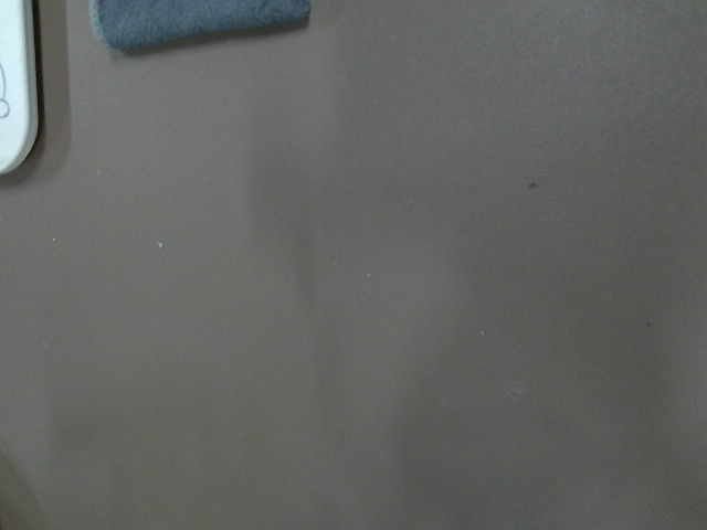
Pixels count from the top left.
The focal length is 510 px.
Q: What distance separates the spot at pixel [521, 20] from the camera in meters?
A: I'd estimate 0.220 m.
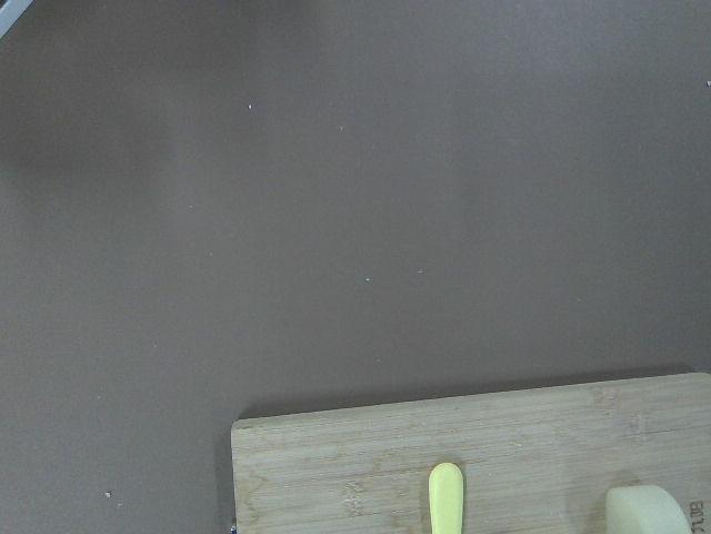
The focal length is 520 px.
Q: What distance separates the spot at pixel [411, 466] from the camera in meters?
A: I'd estimate 0.321 m.
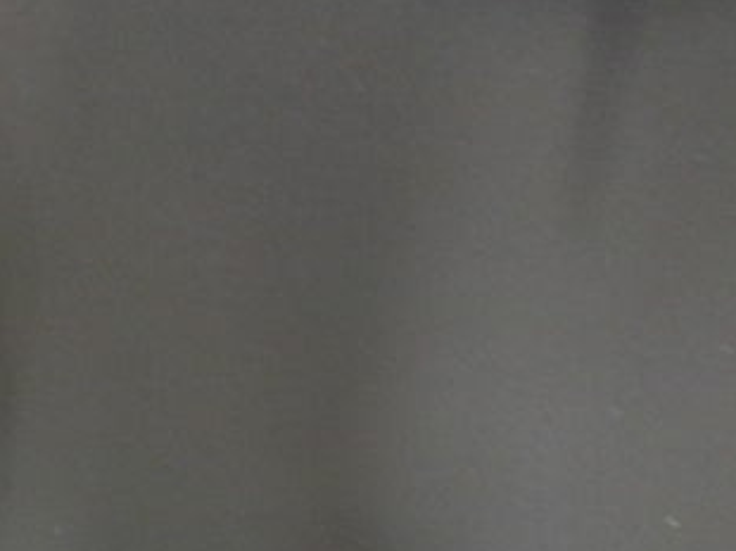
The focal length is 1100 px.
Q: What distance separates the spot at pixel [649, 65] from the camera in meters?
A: I'd estimate 0.253 m.
